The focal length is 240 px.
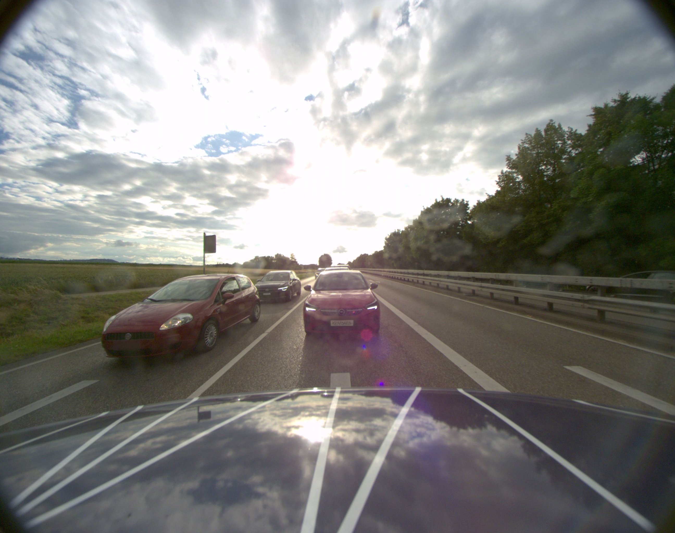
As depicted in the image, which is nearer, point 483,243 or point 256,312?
point 256,312

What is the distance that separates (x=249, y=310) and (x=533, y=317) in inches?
315

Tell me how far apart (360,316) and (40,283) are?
18.2 metres

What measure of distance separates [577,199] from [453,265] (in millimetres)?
22519

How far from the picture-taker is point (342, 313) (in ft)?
15.5

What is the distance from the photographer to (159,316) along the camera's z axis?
4238 millimetres

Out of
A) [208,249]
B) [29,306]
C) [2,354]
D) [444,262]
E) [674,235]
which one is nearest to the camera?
[2,354]

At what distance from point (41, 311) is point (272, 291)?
7.76 meters

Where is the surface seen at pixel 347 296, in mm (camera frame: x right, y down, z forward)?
(208, 651, 5661)

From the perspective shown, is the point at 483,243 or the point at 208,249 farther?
the point at 483,243

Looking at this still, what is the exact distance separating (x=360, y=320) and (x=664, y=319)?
5319mm

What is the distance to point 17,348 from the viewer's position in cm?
575

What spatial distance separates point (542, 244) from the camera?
813 inches

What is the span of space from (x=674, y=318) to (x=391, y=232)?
73.6 meters

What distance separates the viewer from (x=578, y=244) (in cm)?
1687

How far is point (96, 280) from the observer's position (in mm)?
15409

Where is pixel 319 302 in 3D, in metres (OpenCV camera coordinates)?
(-0.42, 0.74, 5.28)

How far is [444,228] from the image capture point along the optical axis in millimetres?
37799

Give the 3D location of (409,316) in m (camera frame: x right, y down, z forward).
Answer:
(2.26, 1.52, 7.60)

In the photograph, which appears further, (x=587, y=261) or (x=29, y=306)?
(x=587, y=261)

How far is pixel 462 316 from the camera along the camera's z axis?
293 inches

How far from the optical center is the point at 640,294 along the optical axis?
4592 mm

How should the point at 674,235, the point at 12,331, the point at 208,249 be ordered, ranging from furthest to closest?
the point at 674,235 → the point at 208,249 → the point at 12,331
